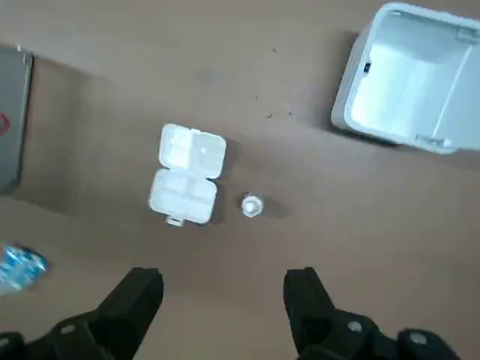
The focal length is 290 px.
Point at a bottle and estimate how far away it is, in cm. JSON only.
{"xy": [251, 204], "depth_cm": 46.2}
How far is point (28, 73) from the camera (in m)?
0.498
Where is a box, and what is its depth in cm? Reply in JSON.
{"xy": [188, 175], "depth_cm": 50.0}
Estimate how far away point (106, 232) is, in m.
0.552
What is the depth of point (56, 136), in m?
0.526
